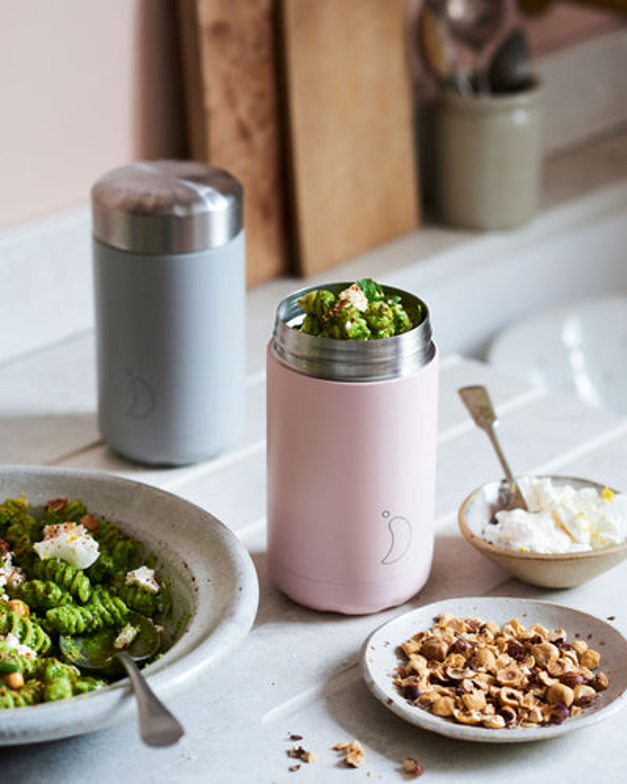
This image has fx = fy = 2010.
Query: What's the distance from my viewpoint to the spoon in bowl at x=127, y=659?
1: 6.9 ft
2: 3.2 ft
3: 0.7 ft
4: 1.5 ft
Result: 2
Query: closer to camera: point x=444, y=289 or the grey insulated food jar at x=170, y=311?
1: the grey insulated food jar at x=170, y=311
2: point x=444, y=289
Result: 1
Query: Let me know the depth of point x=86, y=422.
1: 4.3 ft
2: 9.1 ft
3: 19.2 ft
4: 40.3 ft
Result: 1
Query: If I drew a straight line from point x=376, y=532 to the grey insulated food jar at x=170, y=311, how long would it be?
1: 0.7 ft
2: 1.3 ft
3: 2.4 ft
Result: 1
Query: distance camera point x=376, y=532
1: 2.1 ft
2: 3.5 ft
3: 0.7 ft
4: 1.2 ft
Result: 2
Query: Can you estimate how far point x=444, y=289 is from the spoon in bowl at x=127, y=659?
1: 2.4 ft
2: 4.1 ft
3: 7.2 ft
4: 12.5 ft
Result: 1
